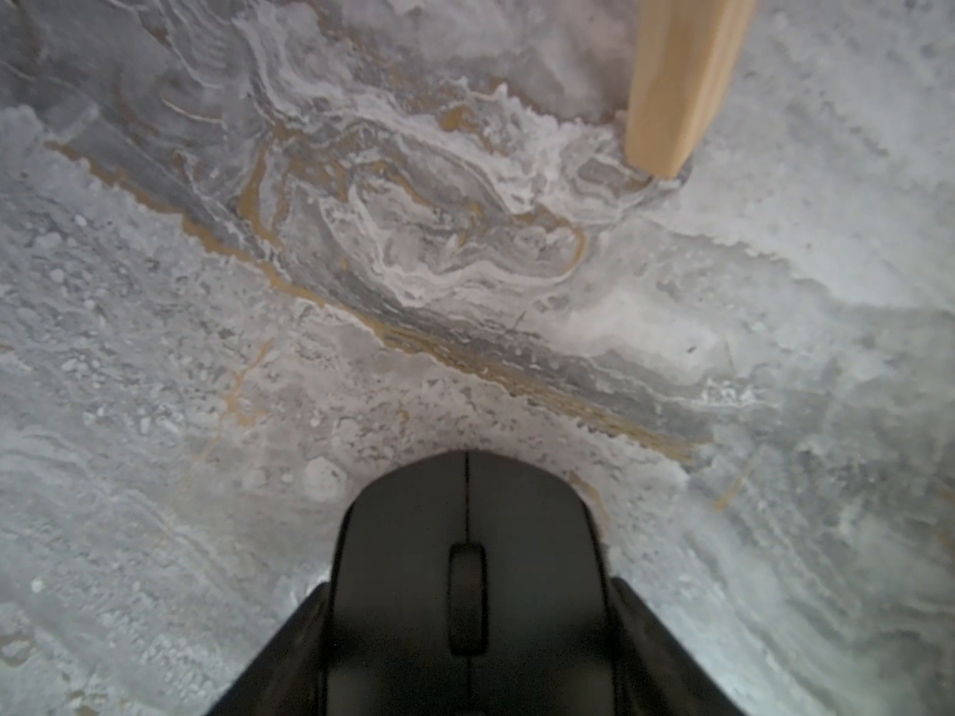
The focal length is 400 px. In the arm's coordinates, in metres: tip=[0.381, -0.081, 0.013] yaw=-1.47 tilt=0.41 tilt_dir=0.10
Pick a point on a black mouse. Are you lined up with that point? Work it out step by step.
Black mouse: pixel (410, 613)
Spot straight below the gripper: (470, 590)
Gap right in the picture: about -0.011 m
Gap up in the picture: about 0.009 m (measured parallel to the ground, though from here the point appears below the landing spot)
Picture right, in the arm's axes = (cos(yaw), sin(yaw)) = (cos(-1.47), sin(-1.47)) = (0.101, -0.995)
Picture up, in the arm's axes = (-sin(yaw), cos(yaw)) = (0.995, 0.101)
Move = gap right * picture right + gap up * picture up = -0.011 * (0.101, -0.995) + 0.009 * (0.995, 0.101) = (0.008, 0.012) m
Goal = tip + move = (0.381, -0.081) + (0.008, 0.012) = (0.389, -0.069) m
Length of the move = sqrt(0.008^2 + 0.012^2) = 0.014 m
Lined up (within 0.02 m)? 0.014 < 0.02, so yes
